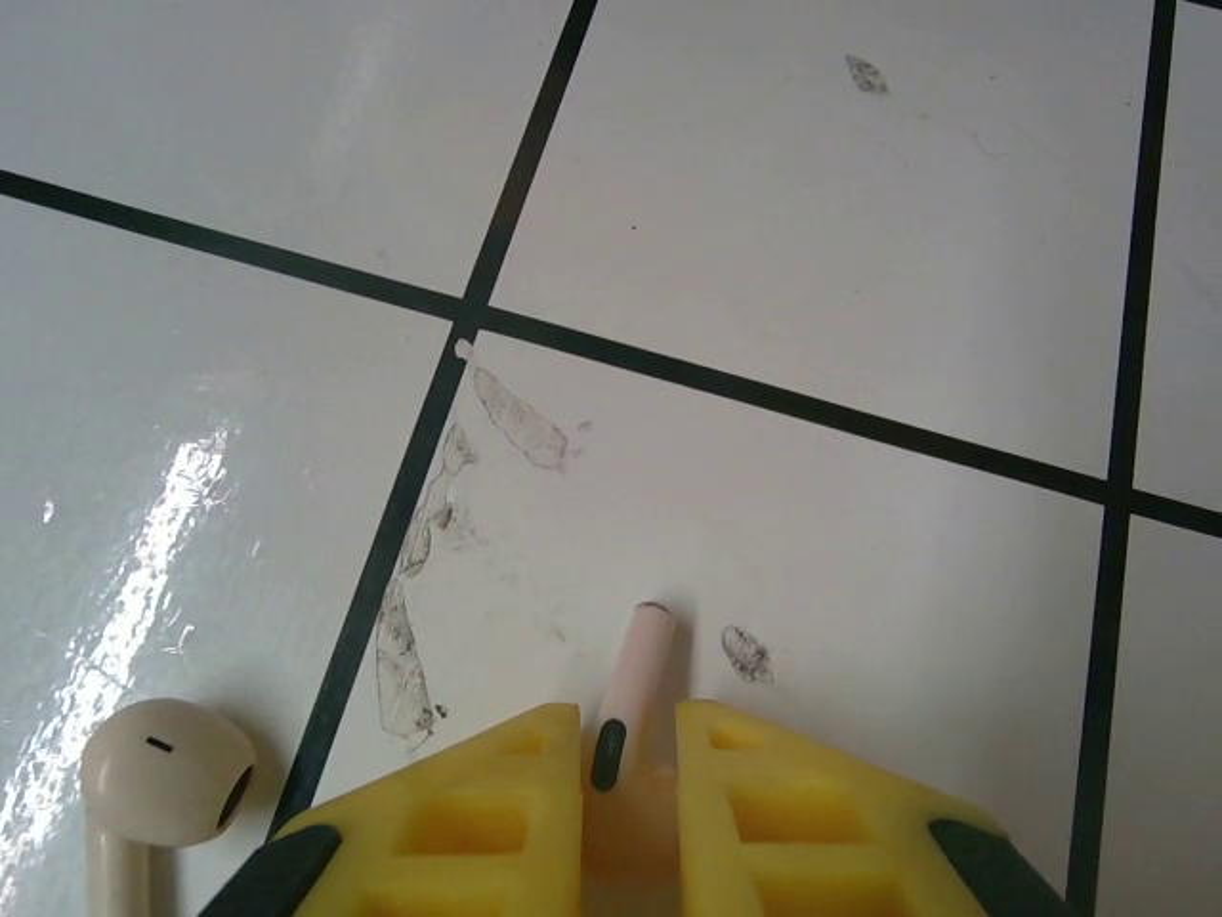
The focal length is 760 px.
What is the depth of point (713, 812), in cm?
6.4
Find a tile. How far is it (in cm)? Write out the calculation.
Position in the image: (905, 253)
Edge pixels: (540, 177), (1127, 237)
Size in pixels = √((1127 − 540)² + (237 − 177)²) = 590 px
Real size ≈ 9.7 cm
Depth = focal length × real size ÷ size in pixels = 760 × 9.7 ÷ 590 = 12.5 cm
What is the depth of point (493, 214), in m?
0.12
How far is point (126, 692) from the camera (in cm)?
9.6
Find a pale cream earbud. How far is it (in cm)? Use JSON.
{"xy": [167, 765], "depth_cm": 8.5}
